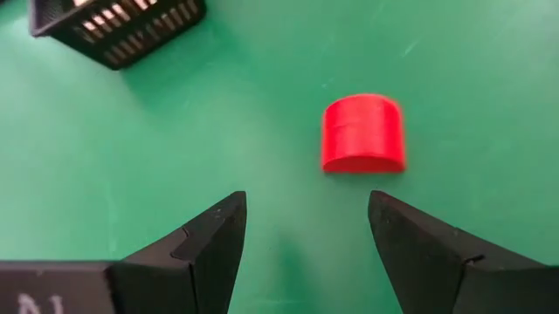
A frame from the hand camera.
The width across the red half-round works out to 36 mm.
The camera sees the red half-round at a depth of 117 mm.
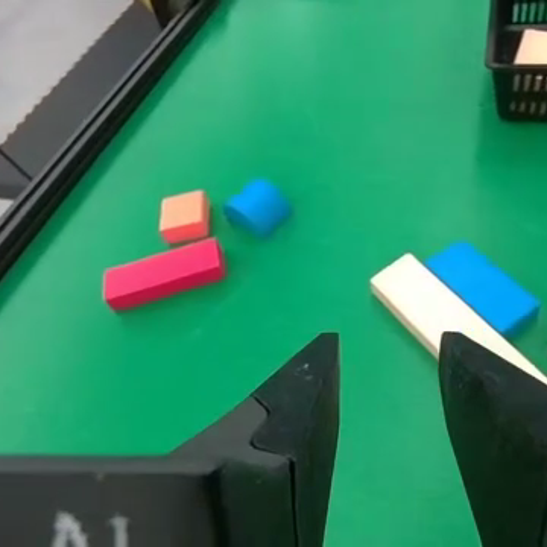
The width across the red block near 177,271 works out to 28 mm.
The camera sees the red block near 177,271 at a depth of 307 mm.
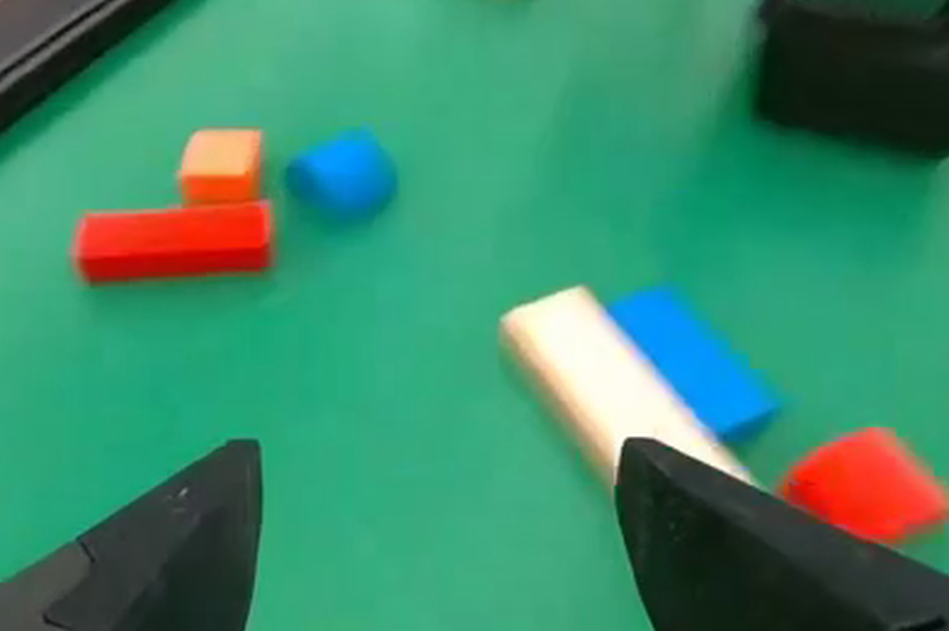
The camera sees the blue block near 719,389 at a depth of 252 mm.
